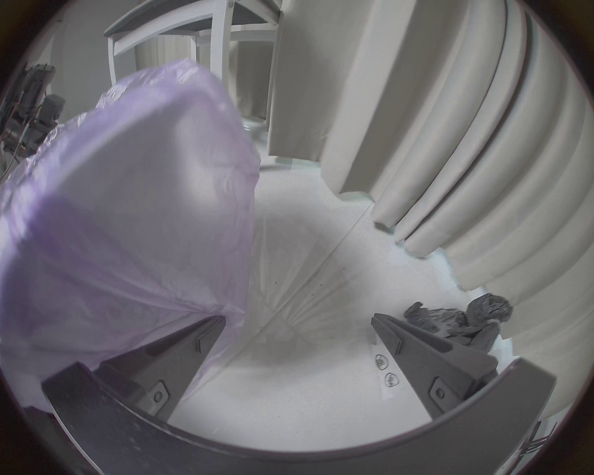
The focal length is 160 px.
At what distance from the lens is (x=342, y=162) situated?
30.5cm

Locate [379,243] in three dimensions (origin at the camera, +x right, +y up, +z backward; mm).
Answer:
(181, -13, -328)

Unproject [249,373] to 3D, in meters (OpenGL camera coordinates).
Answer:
(-0.065, -0.185, -0.173)

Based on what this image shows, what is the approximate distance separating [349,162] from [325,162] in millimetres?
90

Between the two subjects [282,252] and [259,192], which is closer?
[282,252]

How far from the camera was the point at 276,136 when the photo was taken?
1.210ft

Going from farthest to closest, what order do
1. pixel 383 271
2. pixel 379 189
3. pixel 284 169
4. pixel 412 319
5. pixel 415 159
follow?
pixel 284 169, pixel 379 189, pixel 383 271, pixel 415 159, pixel 412 319

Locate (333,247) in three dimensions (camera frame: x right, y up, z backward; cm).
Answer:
(7.0, -1.8, -30.4)

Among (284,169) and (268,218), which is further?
(284,169)

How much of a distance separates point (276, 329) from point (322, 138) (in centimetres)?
43.1

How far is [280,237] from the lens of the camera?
0.298 m

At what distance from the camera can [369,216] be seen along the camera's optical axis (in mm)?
368

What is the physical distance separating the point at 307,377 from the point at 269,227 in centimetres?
25.9

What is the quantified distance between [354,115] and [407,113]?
0.346 ft

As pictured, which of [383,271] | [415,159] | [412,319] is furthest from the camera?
[383,271]

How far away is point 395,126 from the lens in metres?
0.235

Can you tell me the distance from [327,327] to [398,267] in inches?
7.92

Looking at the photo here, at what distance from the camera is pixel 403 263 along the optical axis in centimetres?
30.9

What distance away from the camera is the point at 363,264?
0.294m

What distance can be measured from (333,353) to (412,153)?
0.341m

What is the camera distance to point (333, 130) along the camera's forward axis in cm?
33.6

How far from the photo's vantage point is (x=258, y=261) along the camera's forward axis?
10.53 inches

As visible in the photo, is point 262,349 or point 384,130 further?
point 384,130
